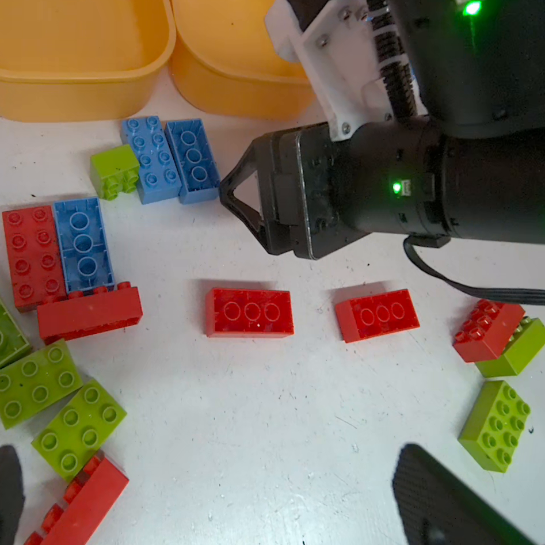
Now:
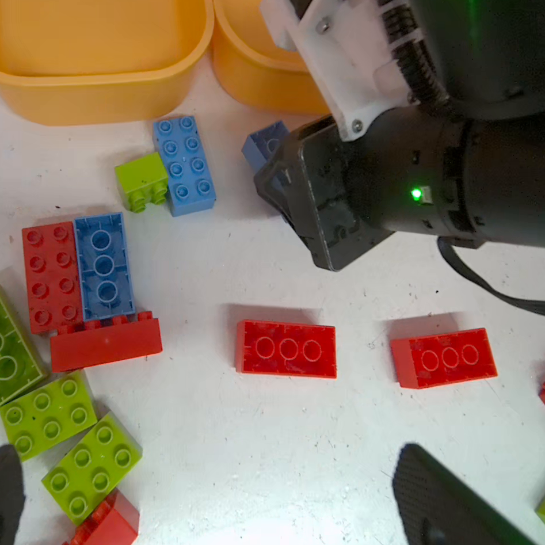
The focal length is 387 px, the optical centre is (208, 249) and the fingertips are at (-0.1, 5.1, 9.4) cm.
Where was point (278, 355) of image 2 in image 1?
[243, 317]
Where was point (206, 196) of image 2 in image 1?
[173, 183]
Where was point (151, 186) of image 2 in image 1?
[124, 173]
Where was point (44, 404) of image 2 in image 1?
[31, 370]
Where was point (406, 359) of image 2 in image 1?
[348, 317]
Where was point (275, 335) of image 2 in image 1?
[240, 300]
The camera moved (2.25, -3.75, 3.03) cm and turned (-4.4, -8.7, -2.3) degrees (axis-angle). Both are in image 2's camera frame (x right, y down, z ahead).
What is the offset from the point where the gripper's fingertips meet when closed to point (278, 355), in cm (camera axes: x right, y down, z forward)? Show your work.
Same point in image 1: (243, 317)
Lens distortion: small
With the camera's turn undone = (243, 317) rotated by (4.4, 8.7, 2.3) degrees = (301, 291)
Parallax in y = 291 - 355 = -64 px
Pixels from centre = 291 - 249 = 42 px
Depth = (focal length · move down - pixels from centre · move ahead) / parallax = (387 · (-3.75) - 42 · 3.03) / (-64) = (-1451.25 - 127.26) / (-64) = -1578.51 / (-64) = 24.7 cm
Right of the camera ≈ 4.5 cm
Down from the camera ≈ 6.3 cm
From the fingertips = (right, down, depth) - fingertips = (4.5, 6.3, 24.7) - (-0.1, 5.1, 9.4) = (4.6, 1.2, 15.3) cm
Would the fingertips close on that exact spot? no
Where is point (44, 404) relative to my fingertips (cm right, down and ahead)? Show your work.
Same point in image 1: (31, 370)
Lens distortion: small
With the camera's turn undone = (31, 370) rotated by (4.4, 8.7, 2.3) degrees = (97, 327)
Parallax in y = 327 - 404 = -77 px
Pixels from centre = 327 - 249 = 78 px
Depth = (focal length · move down - pixels from centre · move ahead) / parallax = (387 · (-3.75) - 78 · 3.03) / (-77) = (-1451.25 - 236.34) / (-77) = -1687.59 / (-77) = 21.9 cm
Right of the camera ≈ -9.3 cm
Down from the camera ≈ 8.2 cm
From the fingertips = (right, down, depth) - fingertips = (-9.3, 8.2, 21.9) - (-0.1, 5.1, 9.4) = (-9.2, 3.1, 12.5) cm
Would the fingertips close on that exact spot? no
